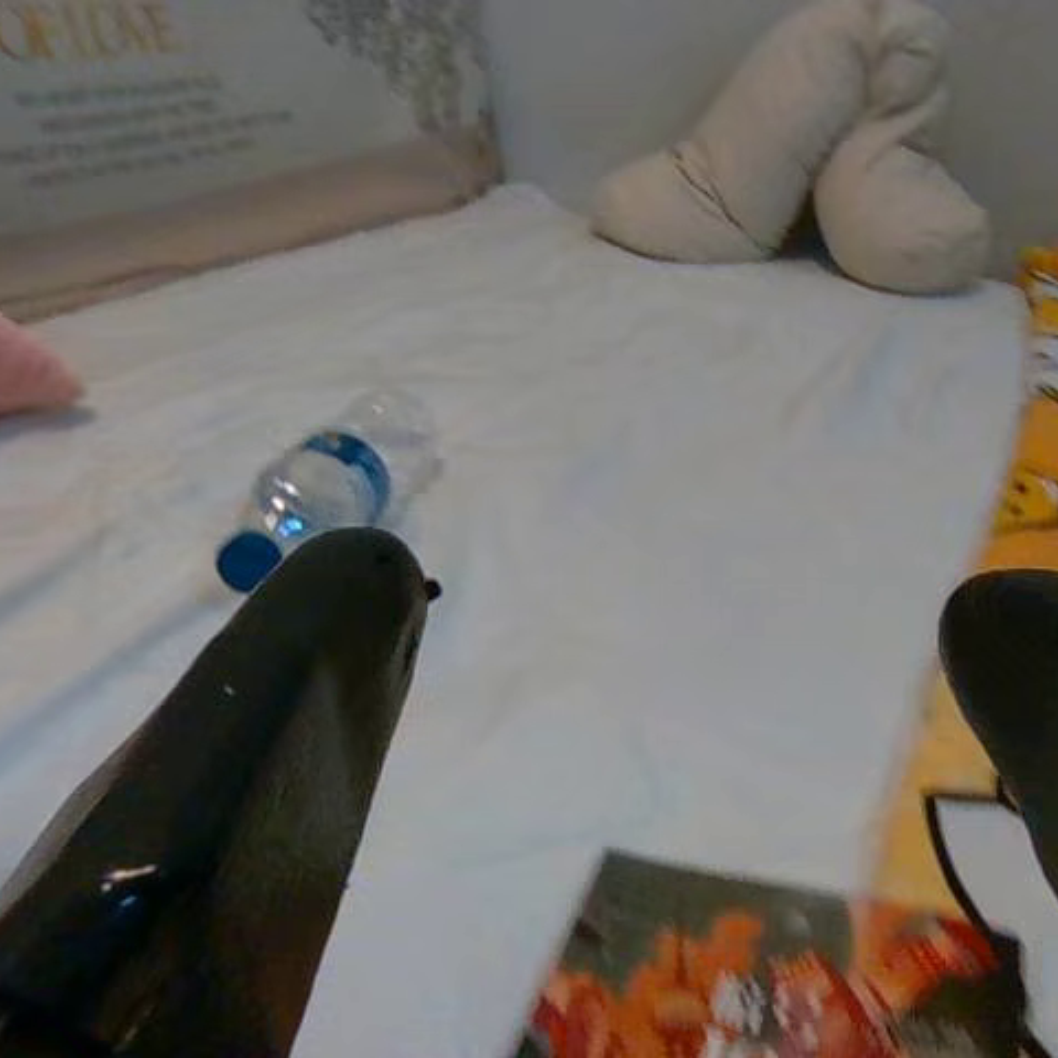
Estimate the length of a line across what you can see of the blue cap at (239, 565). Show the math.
Physical size ~ 2.8 cm
Opposite edges: (224, 581), (267, 537)
Size in pixels = sqrt((267 - 224)**2 + (581 - 537)**2) = 62 px
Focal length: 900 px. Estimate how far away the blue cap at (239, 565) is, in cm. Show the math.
Depth = focal length * physical size / size in pixels = 900 * 2.8 / 62 = 40.6 cm
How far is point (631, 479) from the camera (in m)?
0.586
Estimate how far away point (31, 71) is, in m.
0.758
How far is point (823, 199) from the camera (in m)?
1.021
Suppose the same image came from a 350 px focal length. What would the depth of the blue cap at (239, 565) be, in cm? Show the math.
Depth = focal length * physical size / size in pixels = 350 * 2.8 / 62 = 15.8 cm
